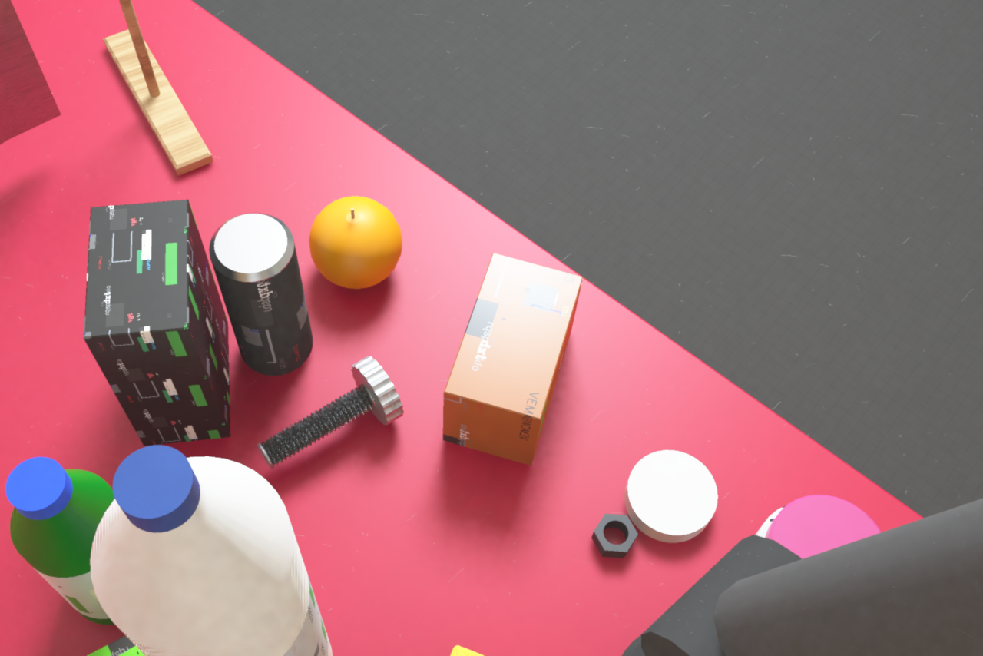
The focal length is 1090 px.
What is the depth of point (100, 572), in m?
0.465
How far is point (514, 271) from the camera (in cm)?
75.3
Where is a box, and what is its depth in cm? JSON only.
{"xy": [510, 359], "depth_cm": 71.8}
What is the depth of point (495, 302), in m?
0.740
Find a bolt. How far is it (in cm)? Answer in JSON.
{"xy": [339, 412], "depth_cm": 74.5}
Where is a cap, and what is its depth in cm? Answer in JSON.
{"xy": [670, 496], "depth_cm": 74.0}
